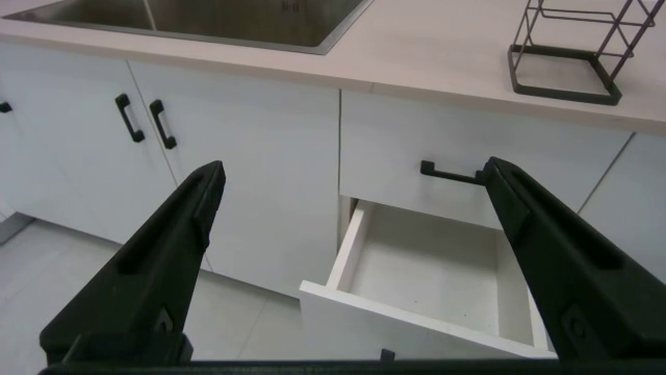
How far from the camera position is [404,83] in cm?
45.2

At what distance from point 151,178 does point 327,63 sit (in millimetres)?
504

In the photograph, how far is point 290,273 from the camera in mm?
840

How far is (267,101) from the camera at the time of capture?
0.543 m

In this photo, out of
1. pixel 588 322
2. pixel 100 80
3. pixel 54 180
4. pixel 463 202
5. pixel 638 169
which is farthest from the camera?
pixel 54 180

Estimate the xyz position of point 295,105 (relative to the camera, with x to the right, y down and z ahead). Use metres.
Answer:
(-0.055, -0.135, 0.532)

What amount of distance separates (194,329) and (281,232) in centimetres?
44.3

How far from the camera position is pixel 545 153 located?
463 millimetres

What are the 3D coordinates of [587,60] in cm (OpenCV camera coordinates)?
(37.8, -19.4, 49.9)

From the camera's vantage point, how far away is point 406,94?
452 millimetres

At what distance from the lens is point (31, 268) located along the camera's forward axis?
1.087m

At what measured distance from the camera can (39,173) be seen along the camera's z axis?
0.912 metres

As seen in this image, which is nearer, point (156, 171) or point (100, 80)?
point (100, 80)

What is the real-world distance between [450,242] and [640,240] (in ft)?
1.049

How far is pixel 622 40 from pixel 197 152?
2.627 feet

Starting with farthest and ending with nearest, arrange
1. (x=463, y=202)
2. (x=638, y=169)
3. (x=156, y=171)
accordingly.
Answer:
(x=156, y=171)
(x=463, y=202)
(x=638, y=169)

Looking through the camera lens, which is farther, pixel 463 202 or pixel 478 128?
pixel 463 202

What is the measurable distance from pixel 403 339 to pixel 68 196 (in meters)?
0.962

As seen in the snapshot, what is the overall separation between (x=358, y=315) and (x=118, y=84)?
1.901ft

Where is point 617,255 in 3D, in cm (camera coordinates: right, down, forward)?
(6.9, 1.5, 8.2)

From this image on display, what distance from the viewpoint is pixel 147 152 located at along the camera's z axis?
0.717 m

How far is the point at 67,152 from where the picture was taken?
81.1 cm

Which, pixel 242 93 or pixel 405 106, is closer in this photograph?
pixel 405 106
